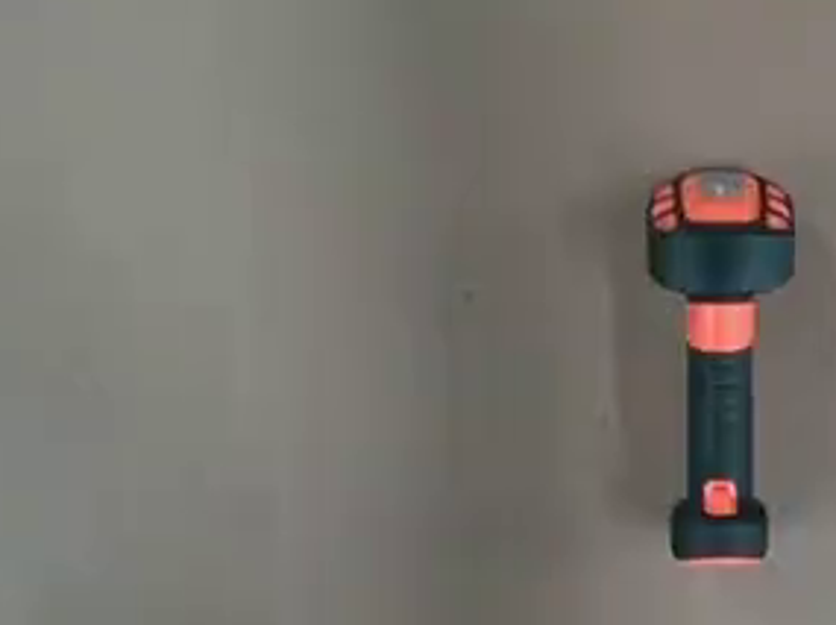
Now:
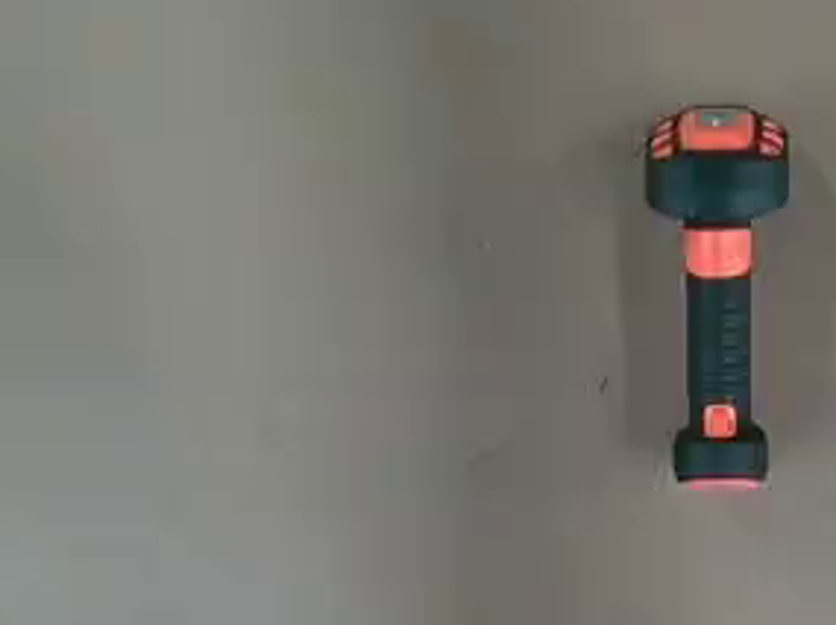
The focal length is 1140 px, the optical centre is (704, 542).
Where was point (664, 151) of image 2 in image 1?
[667, 221]
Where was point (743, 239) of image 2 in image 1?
[747, 313]
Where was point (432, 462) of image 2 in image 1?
[419, 527]
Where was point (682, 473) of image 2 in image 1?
[680, 552]
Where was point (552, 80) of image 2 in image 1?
[550, 138]
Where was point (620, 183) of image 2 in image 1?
[616, 243]
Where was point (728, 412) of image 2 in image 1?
[729, 488]
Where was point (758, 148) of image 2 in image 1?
[764, 220]
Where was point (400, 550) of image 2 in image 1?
[384, 617]
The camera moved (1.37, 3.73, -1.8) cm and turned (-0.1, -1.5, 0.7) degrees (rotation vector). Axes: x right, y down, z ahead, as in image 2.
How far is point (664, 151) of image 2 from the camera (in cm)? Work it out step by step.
Same point in image 1: (667, 221)
Lens distortion: small
Corrected for the turn = (667, 221) rotated by (0.1, 1.5, -0.7) degrees = (693, 219)
Parallax in y = 219 - 151 = 68 px
Pixels from centre = 219 - 542 = -323 px
Depth = (focal length * move down - pixels from centre * move ahead) / parallax = (1140 * 3.73 - (-323) * (-1.8)) / 68 = (4252.2 - 581.4) / 68 = 3670.8 / 68 = 54.0 cm
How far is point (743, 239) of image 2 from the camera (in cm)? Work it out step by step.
Same point in image 1: (747, 313)
Lens distortion: small
Corrected for the turn = (747, 313) rotated by (0.1, 1.5, -0.7) degrees = (774, 310)
Parallax in y = 310 - 239 = 71 px
Pixels from centre = 310 - 542 = -232 px
Depth = (focal length * move down - pixels from centre * move ahead) / parallax = (1140 * 3.73 - (-232) * (-1.8)) / 71 = (4252.2 - 417.6) / 71 = 3834.6 / 71 = 54.0 cm
